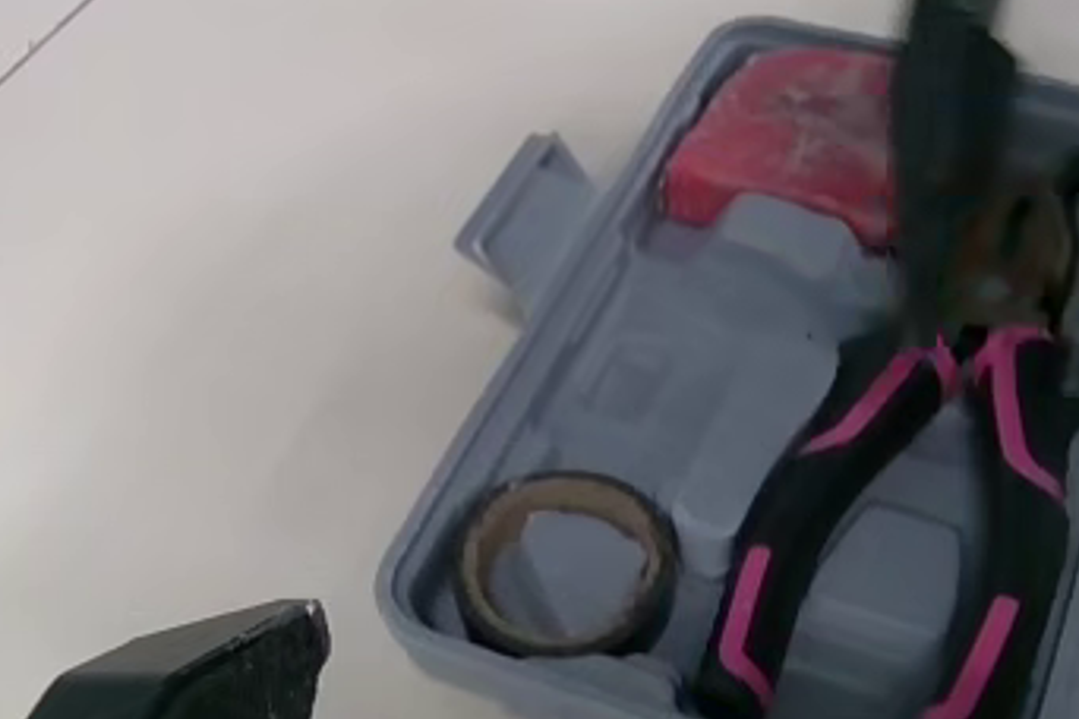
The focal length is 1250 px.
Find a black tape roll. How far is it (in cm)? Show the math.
Pixel: (582, 493)
Edge pixels: (455, 564), (679, 564)
Apparent size = 679 - 455 = 224 px
Real size ≈ 4.2 cm
Depth = focal length · real size / apparent size = 1250 · 4.2 / 224 = 23.4 cm
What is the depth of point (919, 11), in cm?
20.2
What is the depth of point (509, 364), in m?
0.253
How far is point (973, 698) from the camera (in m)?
0.212
